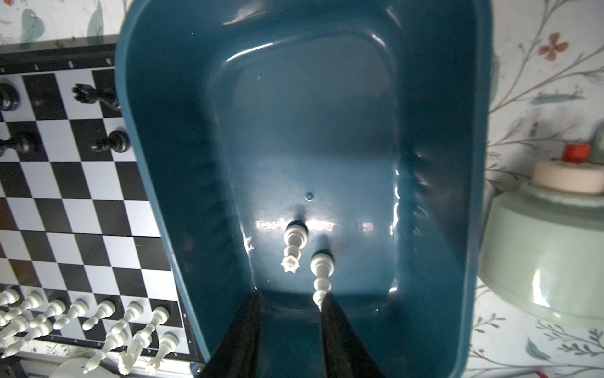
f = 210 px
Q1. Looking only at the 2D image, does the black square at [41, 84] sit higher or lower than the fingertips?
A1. Higher

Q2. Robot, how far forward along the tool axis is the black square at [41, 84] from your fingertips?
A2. 11.8 centimeters

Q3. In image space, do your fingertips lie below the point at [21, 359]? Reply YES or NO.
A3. NO

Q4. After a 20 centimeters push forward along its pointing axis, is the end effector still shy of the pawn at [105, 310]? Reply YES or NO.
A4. NO

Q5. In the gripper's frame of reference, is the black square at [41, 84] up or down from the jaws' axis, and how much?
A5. Up: 7.9 centimeters

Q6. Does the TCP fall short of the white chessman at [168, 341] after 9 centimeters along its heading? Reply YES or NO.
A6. NO

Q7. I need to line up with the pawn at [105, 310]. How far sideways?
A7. Left: 18.5 centimeters

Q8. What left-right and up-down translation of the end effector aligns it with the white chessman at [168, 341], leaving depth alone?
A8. Left: 12.2 centimeters, down: 14.1 centimeters

